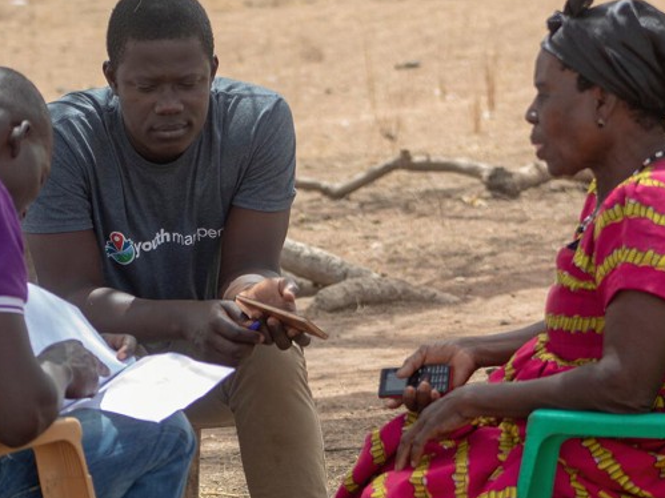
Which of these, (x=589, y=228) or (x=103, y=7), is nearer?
(x=589, y=228)

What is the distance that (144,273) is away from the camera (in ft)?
24.9

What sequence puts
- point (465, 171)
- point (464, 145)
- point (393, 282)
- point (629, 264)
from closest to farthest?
point (629, 264) → point (393, 282) → point (465, 171) → point (464, 145)

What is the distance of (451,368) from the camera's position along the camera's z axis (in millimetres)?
6325

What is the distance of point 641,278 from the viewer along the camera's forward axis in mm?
5222

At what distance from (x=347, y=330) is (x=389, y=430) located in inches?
280

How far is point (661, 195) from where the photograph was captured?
17.6ft

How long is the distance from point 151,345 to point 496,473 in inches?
78.5

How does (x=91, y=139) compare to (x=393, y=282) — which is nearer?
(x=91, y=139)

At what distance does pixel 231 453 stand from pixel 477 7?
72.6 feet

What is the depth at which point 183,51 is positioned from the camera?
7.20 meters

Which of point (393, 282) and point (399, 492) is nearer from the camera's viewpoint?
point (399, 492)

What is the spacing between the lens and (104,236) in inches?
297

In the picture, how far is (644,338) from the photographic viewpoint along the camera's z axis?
5254 mm

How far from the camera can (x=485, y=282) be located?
581 inches

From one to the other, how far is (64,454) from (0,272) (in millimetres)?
534

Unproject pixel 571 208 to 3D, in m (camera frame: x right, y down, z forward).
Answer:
(1.39, -0.24, 17.44)

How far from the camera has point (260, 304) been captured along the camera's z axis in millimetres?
6671

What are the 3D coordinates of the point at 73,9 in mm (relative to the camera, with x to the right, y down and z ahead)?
(-3000, -2776, 34765)

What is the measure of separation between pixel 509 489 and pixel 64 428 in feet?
2.72

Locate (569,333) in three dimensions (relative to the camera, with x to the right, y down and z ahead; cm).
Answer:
(45, 16, 569)

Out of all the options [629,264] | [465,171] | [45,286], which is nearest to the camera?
[629,264]

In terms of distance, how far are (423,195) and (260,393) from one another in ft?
37.4
